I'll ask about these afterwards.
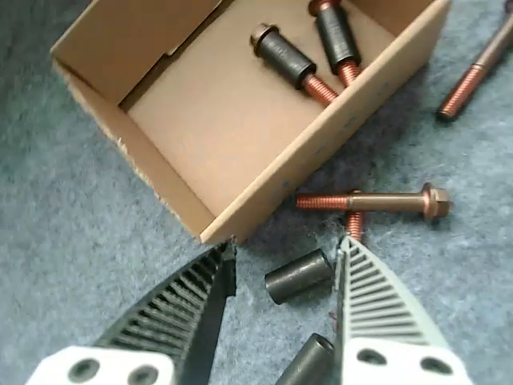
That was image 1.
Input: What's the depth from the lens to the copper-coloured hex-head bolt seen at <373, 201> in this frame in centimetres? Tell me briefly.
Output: Close to 18.7 cm.
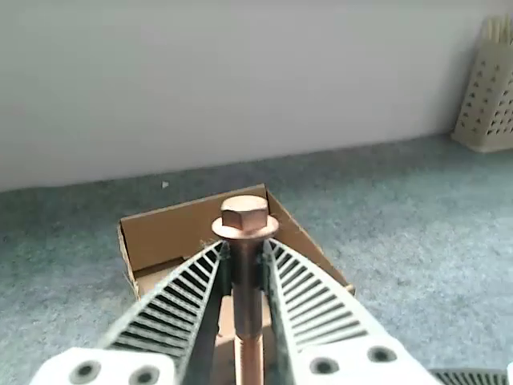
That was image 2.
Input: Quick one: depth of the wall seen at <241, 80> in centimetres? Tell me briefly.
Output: Its depth is about 47.6 cm.
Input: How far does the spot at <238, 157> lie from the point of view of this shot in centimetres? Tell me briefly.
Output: About 53.6 cm.
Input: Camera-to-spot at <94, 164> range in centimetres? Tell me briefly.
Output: 47.2 cm from the camera.
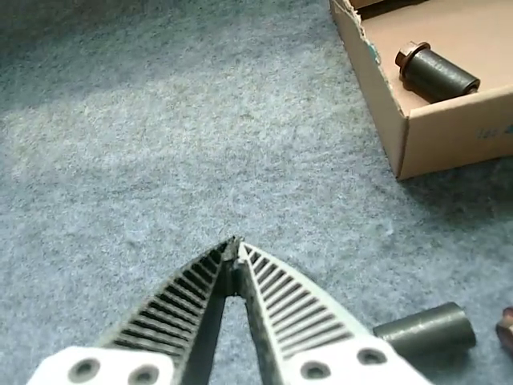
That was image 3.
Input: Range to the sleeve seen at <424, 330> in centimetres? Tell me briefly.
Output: 14.0 cm, roughly.
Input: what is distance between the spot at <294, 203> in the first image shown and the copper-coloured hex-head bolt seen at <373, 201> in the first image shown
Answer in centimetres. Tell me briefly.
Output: About 4.5 cm, straight-line.
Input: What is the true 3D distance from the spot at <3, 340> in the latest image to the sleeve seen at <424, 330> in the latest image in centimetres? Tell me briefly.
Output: Around 22.3 cm, point to point.
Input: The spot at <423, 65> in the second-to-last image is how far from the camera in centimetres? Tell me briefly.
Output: Roughly 55.7 cm.
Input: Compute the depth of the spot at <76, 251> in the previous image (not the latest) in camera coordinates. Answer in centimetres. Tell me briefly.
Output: 37.2 cm.
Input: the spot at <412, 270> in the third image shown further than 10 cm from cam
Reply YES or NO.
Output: YES.
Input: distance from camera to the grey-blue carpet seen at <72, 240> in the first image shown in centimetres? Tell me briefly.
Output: 25.5 cm.
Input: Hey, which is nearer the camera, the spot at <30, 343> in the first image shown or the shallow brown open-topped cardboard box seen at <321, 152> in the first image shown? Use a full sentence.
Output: The shallow brown open-topped cardboard box seen at <321, 152> in the first image shown sits closer.
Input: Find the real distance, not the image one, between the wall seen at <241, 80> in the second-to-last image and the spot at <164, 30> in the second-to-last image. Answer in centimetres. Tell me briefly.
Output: Straight line: 11.3 cm.
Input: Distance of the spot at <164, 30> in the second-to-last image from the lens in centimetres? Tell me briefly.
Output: 41.4 cm, roughly.
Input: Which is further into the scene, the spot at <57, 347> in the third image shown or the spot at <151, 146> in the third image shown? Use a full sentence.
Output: It would be the spot at <151, 146> in the third image shown.
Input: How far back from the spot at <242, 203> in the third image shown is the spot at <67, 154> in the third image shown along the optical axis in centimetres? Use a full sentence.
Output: The spot at <67, 154> in the third image shown is farther by 6.2 cm.
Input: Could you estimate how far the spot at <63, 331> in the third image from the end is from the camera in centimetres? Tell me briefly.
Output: It's roughly 24.5 cm from the lens.
